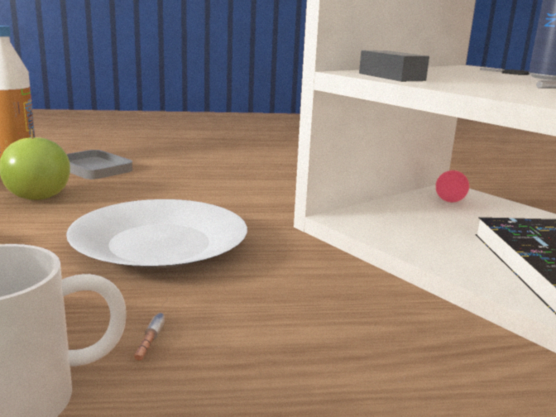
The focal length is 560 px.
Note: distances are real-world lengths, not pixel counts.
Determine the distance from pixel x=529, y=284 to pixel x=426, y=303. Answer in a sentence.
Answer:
I get 90 mm.
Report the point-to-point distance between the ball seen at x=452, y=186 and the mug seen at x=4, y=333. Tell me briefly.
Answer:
Straight line: 531 mm.
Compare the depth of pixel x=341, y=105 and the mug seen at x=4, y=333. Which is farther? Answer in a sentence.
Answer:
Pixel x=341, y=105 is farther.
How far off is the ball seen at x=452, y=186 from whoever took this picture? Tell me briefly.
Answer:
Depth: 674 mm.
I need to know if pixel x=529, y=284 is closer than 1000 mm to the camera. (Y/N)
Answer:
Y
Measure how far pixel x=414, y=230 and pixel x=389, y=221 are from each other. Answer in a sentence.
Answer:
The distance is about 34 mm.
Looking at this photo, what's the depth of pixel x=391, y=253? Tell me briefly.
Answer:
Estimated at 539 mm.
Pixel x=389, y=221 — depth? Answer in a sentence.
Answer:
It's about 624 mm away.
